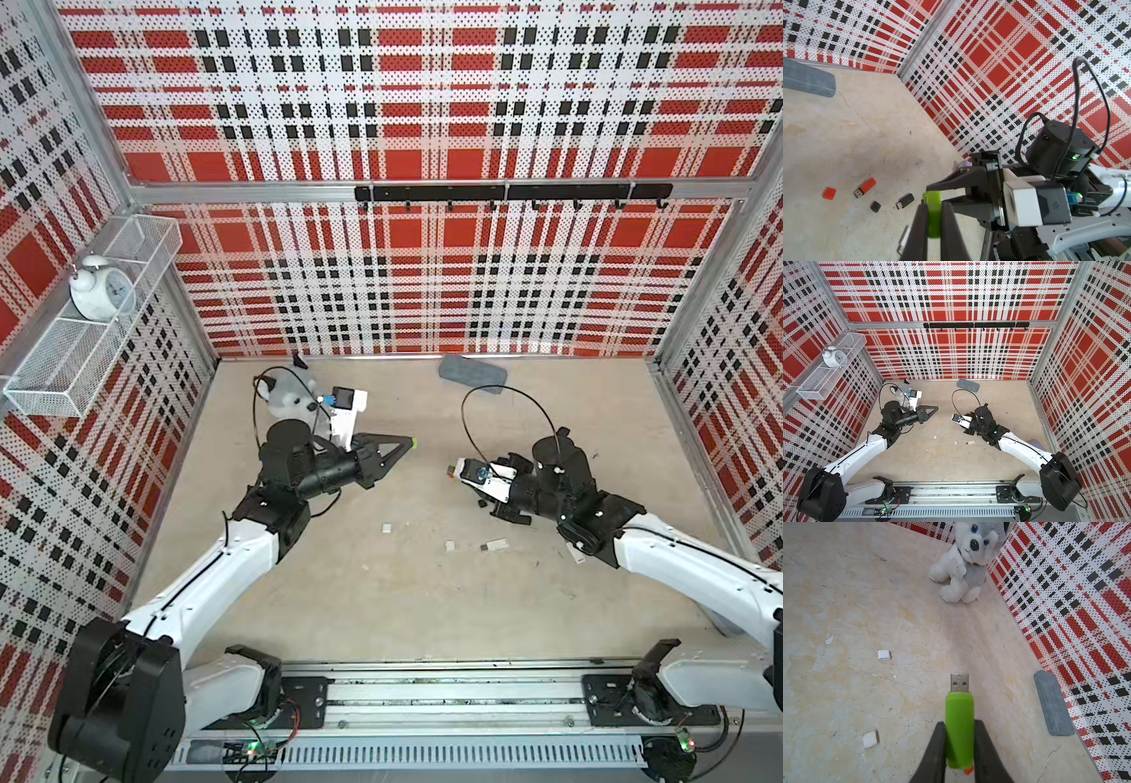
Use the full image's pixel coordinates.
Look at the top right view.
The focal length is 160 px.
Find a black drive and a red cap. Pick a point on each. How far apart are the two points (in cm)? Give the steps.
Black drive: pixel (905, 201), depth ≈ 39.2 cm
Red cap: pixel (829, 193), depth ≈ 30.0 cm
Gap across the image ≈ 13.8 cm
Depth gap = 39.2 − 30.0 = 9.2 cm
Total distance = √(gap across the image² + depth gap²) = √(13.8² + 9.2²) = 16.6 cm
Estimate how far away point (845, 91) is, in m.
0.497
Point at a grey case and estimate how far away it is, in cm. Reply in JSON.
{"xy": [789, 75], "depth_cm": 36.3}
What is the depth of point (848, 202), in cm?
31.6
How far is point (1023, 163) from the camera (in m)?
0.257
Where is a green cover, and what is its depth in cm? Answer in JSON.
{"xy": [934, 218], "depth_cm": 8.9}
